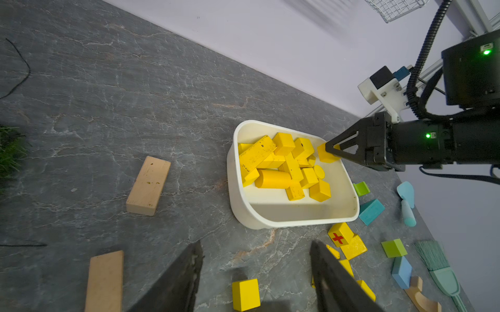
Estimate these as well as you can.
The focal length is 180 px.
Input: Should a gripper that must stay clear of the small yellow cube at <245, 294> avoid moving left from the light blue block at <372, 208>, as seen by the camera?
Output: Yes.
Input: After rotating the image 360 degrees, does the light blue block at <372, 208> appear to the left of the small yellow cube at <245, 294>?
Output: No.
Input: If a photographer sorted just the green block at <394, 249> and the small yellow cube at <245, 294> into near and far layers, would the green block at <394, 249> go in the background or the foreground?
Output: The background.
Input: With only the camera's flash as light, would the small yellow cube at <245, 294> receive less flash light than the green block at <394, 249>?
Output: No.
